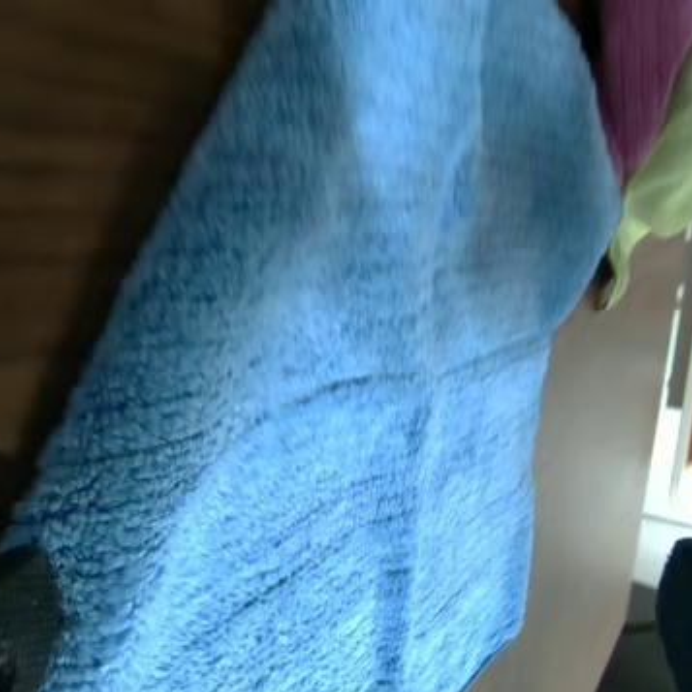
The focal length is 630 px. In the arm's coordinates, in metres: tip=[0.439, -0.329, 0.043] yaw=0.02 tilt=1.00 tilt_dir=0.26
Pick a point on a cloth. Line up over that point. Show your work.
Cloth: pixel (342, 390)
Where the gripper would land: (158, 499)
Offset right in the picture ≈ 0.064 m
Offset up in the picture ≈ 0.004 m
Picture right, in the arm's axes = (cos(yaw), sin(yaw)) = (cos(0.02), sin(0.02)) = (1.000, 0.020)
Picture up, in the arm's axes = (-sin(yaw), cos(yaw)) = (-0.020, 1.000)
Move = offset right × picture right + offset up × picture up = 0.064 × (1.000, 0.020) + 0.004 × (-0.020, 1.000) = (0.064, 0.005) m
Target = tip + move = (0.439, -0.329) + (0.064, 0.005) = (0.503, -0.324) m
Length of the move = √(0.064² + 0.005²) = 0.064 m
Lined up already (within 0.02 m)? 0.064 ≥ 0.02, so no
